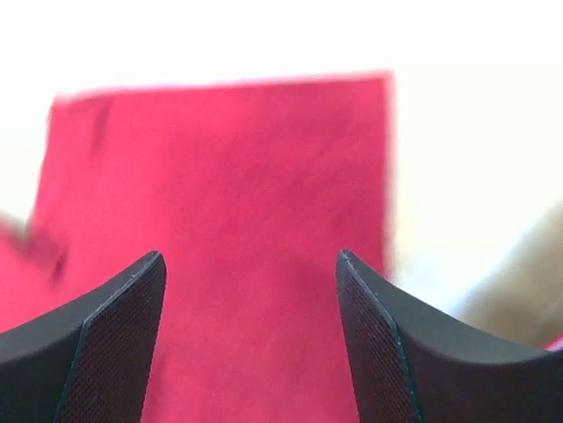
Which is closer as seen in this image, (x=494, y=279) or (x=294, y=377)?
(x=494, y=279)

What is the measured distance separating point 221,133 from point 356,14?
8.8 centimetres

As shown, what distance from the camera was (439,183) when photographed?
8.29 inches

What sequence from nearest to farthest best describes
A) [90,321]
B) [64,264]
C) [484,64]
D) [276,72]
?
[90,321] → [484,64] → [276,72] → [64,264]

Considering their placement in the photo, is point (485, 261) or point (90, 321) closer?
point (90, 321)

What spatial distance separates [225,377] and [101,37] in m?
0.20

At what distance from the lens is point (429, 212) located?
0.21m

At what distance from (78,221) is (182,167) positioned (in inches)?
2.81

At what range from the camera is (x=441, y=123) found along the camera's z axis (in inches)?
8.20

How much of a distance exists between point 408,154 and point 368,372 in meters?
0.14

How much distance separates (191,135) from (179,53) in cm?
4.4

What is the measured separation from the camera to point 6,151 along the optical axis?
261mm

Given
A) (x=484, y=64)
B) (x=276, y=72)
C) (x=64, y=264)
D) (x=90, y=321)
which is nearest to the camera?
(x=90, y=321)

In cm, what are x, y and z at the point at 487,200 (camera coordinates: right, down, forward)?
(9.3, -0.5, 20.6)

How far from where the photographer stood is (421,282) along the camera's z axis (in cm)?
21.5

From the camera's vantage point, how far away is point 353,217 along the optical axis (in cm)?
21.9

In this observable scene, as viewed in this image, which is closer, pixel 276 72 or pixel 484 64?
pixel 484 64

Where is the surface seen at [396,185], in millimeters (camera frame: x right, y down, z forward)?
(54, -12, 215)

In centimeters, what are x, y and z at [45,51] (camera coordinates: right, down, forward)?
(-13.6, -9.2, 25.1)

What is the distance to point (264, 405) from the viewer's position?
236mm

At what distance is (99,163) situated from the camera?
245 millimetres

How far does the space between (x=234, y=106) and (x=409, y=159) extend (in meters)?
0.09

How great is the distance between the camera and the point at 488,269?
8.20 inches
